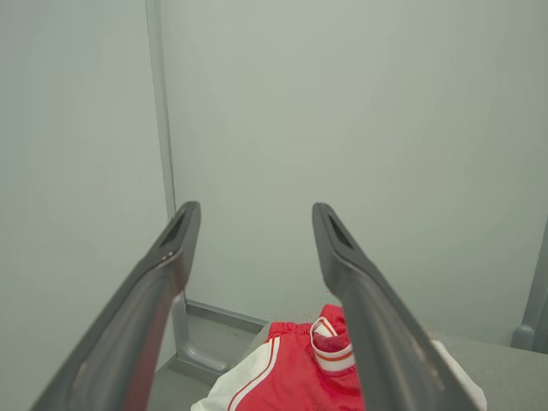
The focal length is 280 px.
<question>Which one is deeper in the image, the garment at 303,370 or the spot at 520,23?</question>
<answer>the spot at 520,23</answer>
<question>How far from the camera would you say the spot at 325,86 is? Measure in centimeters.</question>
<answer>about 67.3 cm</answer>
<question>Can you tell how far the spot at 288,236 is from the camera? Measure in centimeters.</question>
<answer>about 79.6 cm</answer>
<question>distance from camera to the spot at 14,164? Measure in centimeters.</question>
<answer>about 37.0 cm</answer>
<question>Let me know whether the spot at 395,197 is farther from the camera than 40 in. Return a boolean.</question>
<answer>false</answer>
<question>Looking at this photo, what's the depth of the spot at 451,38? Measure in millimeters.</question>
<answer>about 576 mm</answer>
